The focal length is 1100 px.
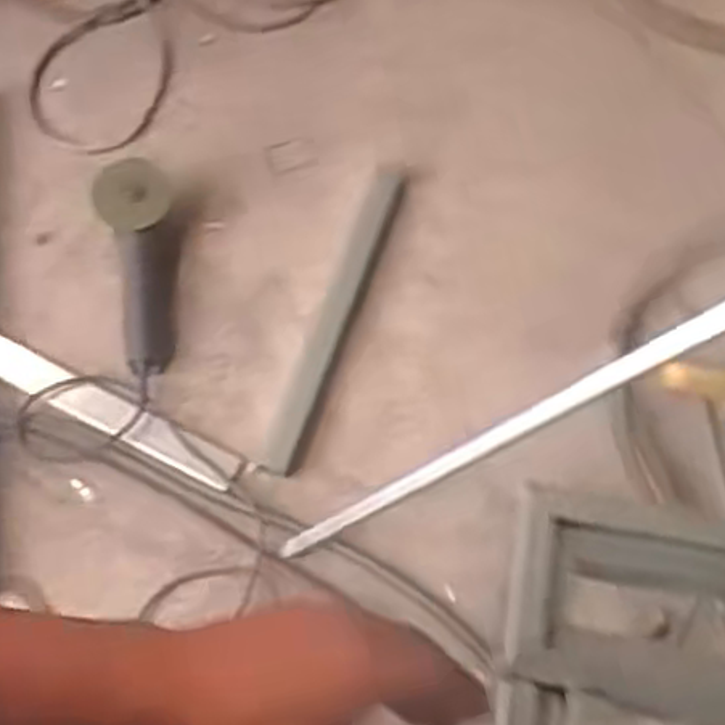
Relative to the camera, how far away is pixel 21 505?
5.199ft

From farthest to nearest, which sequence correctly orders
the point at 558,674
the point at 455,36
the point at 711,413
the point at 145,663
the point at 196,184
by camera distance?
the point at 455,36
the point at 196,184
the point at 711,413
the point at 558,674
the point at 145,663

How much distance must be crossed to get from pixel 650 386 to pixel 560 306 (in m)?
0.185

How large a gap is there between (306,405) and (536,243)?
452 mm

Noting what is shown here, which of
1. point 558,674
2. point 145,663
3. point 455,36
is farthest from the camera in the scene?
point 455,36

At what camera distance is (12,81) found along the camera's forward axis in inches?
72.89

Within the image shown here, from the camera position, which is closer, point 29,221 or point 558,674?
point 558,674

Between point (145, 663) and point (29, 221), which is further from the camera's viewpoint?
point (29, 221)

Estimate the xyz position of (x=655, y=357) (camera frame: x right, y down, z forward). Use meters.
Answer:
(0.294, -0.006, 1.117)

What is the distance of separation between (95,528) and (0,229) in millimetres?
511

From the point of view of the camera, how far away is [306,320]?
1628mm

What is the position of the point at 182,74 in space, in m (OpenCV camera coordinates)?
(-0.301, -0.481, 1.813)

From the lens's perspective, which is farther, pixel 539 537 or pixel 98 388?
pixel 98 388

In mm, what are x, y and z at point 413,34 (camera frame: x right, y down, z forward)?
(90, -574, 1904)

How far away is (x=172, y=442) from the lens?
1.560 meters

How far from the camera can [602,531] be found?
2.278 feet

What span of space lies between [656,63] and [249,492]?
0.979 metres

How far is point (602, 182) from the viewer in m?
1.755

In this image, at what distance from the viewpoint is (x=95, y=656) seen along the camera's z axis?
0.473 meters

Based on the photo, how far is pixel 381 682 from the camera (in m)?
0.486

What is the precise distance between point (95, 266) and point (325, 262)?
34.9cm

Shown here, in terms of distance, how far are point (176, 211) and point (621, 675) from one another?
1190 mm

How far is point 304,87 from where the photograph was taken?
6.025ft
